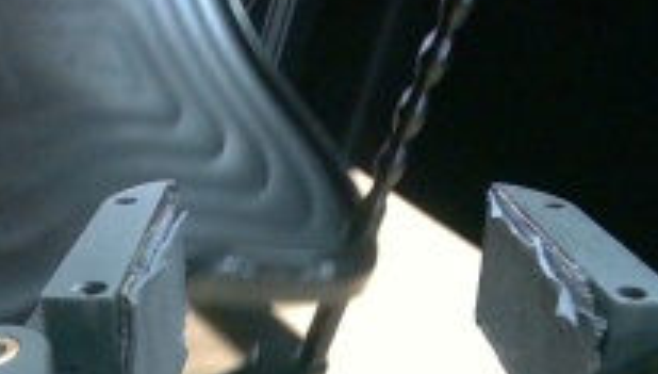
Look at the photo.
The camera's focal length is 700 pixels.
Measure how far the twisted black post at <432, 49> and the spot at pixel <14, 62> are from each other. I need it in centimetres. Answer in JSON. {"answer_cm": 19.6}
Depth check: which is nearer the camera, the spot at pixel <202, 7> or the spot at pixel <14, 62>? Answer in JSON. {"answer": "spot at pixel <14, 62>"}
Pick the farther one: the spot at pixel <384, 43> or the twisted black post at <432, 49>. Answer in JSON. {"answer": "spot at pixel <384, 43>"}
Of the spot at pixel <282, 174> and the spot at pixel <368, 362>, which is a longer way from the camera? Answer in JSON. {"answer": "spot at pixel <368, 362>"}
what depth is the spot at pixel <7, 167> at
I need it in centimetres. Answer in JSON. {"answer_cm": 28.4}
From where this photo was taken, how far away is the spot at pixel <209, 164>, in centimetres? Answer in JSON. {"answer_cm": 35.3}
